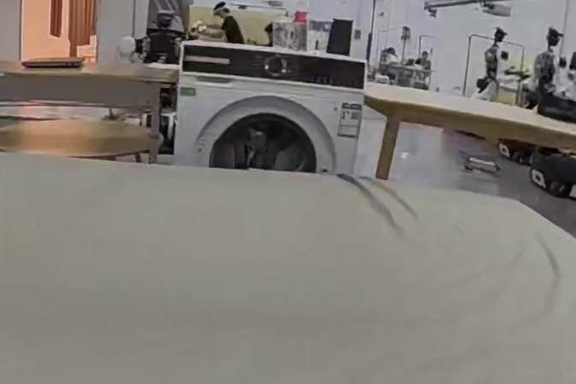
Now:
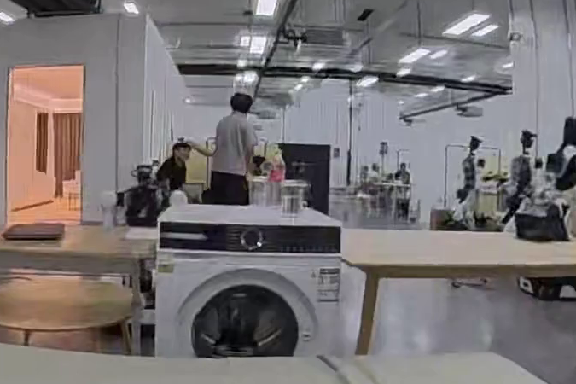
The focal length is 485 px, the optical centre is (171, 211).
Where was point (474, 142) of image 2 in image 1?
[499, 34]
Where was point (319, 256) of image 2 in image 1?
[342, 90]
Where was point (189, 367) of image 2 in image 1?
[209, 174]
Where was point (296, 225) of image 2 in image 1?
[321, 57]
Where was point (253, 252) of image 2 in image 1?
[276, 79]
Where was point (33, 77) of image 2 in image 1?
out of view
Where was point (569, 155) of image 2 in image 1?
out of view
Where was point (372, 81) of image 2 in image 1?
out of view
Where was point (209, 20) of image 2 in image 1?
out of view
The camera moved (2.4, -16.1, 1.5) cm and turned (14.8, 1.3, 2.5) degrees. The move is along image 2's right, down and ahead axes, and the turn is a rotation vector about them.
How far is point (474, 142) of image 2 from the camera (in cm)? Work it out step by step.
Same point in image 1: (499, 34)
Lens distortion: too large to triangulate
Depth by eye ≈ 580.5 cm
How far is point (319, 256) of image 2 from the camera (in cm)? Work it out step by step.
Same point in image 1: (342, 90)
Lens distortion: too large to triangulate
Depth by eye ≈ 146.7 cm
